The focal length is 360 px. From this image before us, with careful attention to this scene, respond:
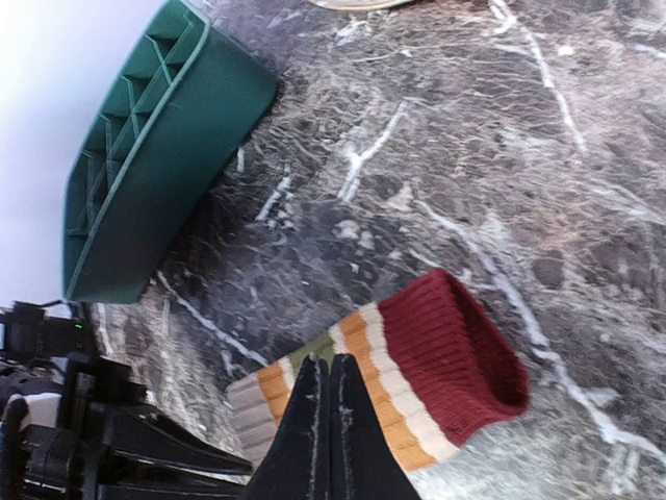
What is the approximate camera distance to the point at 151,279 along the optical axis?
0.343m

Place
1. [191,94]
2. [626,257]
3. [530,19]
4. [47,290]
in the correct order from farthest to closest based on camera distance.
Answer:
[47,290]
[191,94]
[530,19]
[626,257]

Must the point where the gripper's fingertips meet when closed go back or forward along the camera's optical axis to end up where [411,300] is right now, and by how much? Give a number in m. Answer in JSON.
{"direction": "forward", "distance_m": 0.067}

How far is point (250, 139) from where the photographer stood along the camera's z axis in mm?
282

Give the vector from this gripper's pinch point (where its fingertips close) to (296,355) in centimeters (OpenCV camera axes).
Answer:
(-1.6, 2.8, 11.0)

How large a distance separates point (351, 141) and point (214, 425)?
0.742 ft

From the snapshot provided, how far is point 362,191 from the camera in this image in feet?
0.661

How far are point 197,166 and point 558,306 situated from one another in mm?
264

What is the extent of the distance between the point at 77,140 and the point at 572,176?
0.683 meters

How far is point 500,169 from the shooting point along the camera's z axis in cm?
15.4

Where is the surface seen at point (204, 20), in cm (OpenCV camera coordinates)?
(-8.5, -16.6, 21.1)

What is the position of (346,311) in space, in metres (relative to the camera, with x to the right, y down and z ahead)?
(0.013, 0.033, 0.192)

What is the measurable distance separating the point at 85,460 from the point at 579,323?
22.7 cm

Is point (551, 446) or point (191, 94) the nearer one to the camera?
point (551, 446)

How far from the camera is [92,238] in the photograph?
10.12 inches

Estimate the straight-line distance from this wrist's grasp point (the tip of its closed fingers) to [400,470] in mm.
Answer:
38

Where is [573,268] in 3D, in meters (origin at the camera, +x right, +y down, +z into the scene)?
(0.106, 0.007, 0.125)

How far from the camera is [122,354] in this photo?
36.5 centimetres

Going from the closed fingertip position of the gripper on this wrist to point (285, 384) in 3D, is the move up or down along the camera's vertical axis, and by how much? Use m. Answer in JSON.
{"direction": "down", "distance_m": 0.043}

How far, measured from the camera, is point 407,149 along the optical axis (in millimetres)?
188

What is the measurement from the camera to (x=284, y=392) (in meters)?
0.185

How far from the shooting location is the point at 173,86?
20.8 centimetres

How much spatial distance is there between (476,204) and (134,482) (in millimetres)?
212

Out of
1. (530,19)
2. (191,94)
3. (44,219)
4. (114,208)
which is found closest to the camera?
(530,19)

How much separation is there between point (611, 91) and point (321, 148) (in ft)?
0.582

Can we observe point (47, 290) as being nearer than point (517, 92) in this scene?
No

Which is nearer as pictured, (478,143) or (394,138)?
(478,143)
